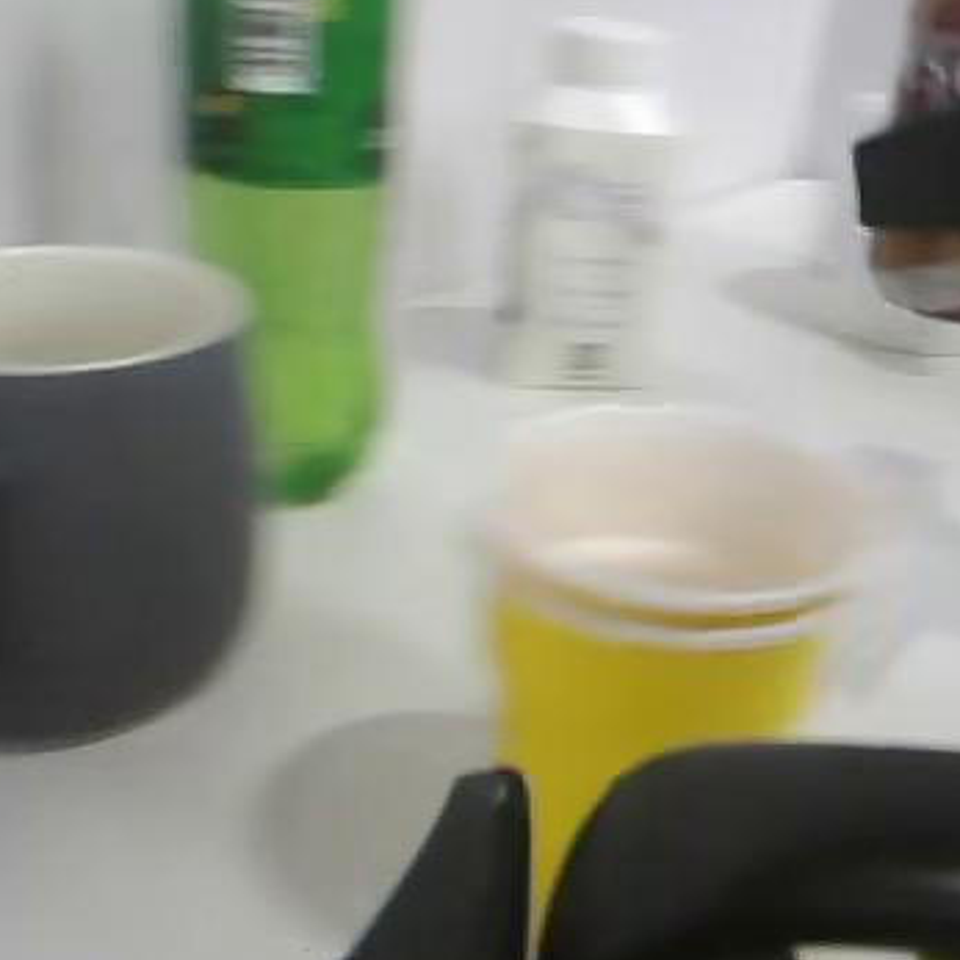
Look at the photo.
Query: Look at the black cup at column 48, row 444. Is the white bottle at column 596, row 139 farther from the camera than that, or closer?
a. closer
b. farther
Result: b
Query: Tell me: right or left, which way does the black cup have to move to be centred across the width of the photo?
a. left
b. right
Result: b
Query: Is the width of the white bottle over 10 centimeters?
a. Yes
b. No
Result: b
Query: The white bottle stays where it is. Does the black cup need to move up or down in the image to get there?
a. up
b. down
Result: a
